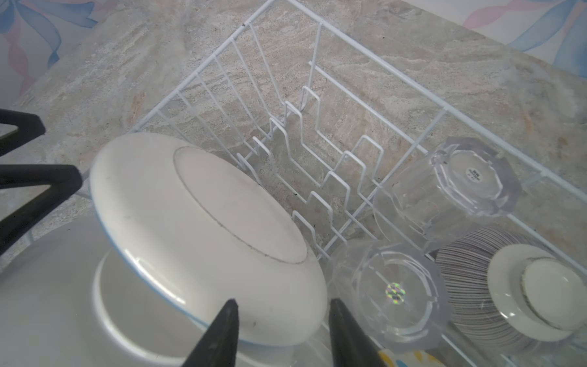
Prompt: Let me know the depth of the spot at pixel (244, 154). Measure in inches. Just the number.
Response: 12.5

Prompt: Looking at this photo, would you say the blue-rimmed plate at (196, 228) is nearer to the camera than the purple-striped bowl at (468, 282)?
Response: Yep

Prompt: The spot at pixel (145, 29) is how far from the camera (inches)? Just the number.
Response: 15.5

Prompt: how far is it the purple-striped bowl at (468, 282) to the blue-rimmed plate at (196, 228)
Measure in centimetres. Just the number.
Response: 22.9

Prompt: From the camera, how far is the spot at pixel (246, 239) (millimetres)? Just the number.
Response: 137

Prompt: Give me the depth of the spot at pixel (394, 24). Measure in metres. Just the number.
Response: 0.368

